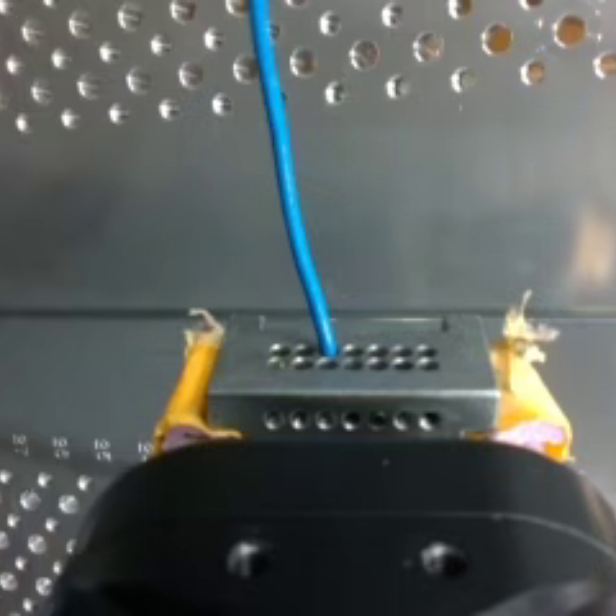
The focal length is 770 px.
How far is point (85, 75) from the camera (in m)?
0.264
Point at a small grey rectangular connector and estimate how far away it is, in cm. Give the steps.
Position in the image: (406, 386)
Edge pixels: (213, 379), (491, 376)
Size in the image = √((491 - 213)² + (379 - 376)²) = 278 px
True size ≈ 4.1 cm
Distance = focal length × true size / size in the image = 770 × 4.1 / 278 = 11.4 cm
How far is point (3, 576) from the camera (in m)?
0.338
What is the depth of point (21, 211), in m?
0.287
